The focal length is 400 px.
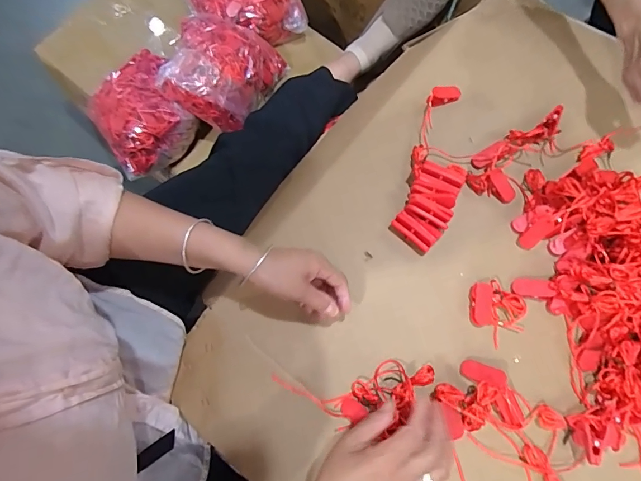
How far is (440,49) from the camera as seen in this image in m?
0.617

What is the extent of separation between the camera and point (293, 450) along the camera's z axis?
1.514 ft

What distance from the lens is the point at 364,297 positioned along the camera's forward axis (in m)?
0.509

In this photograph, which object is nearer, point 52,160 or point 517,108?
point 52,160

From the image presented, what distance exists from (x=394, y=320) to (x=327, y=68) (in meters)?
0.486

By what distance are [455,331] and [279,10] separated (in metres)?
0.696

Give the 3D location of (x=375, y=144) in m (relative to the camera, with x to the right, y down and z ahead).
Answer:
(0.078, -0.137, 0.569)

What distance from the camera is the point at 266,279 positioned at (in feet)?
1.363

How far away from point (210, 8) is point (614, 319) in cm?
84.7

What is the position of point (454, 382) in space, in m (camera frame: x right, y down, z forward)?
(0.160, 0.169, 0.473)

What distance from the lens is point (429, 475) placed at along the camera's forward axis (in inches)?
14.46

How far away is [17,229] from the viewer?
1.098 feet

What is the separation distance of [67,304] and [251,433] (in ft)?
0.851

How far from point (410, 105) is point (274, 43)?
1.389 ft

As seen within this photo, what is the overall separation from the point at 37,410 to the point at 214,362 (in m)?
0.252

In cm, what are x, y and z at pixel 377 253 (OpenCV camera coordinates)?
(7.5, 1.7, 52.3)

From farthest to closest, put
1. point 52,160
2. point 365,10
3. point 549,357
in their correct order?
point 365,10 > point 549,357 > point 52,160

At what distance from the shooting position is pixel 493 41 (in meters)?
0.622

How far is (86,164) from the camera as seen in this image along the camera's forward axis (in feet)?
1.329

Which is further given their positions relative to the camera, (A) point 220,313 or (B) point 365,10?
(B) point 365,10

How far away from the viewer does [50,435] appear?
0.888ft

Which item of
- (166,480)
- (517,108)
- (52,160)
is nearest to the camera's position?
(52,160)

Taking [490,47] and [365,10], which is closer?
[490,47]
